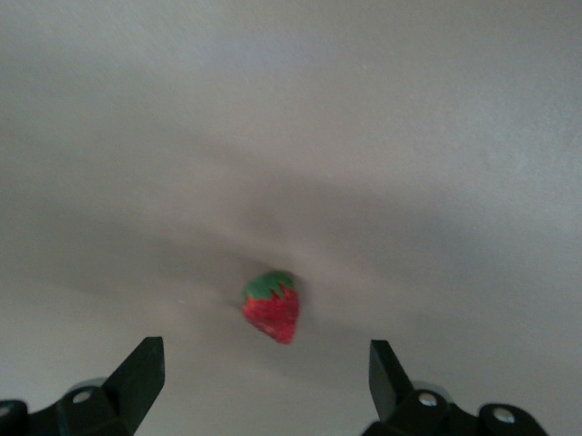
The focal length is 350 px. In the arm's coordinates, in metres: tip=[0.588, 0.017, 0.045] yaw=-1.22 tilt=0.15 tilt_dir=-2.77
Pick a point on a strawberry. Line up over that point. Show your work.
Strawberry: at (271, 299)
Where the gripper would land: (271, 322)
Offset right in the image ≈ 0.000 m
Offset up in the image ≈ 0.013 m
Image right, in the arm's axes = (cos(yaw), sin(yaw)) = (cos(-1.22), sin(-1.22)) = (0.344, -0.939)
Image up, in the arm's axes = (-sin(yaw), cos(yaw)) = (0.939, 0.344)
Move = offset right × image right + offset up × image up = 0.000 × (0.344, -0.939) + 0.013 × (0.939, 0.344) = (0.012, 0.004) m
Goal = tip + move = (0.588, 0.017) + (0.012, 0.004) = (0.600, 0.021) m
Distance to move = √(0.012² + 0.004²) = 0.013 m
Lined up before moving (within 0.02 m)? 0.013 < 0.02, so yes
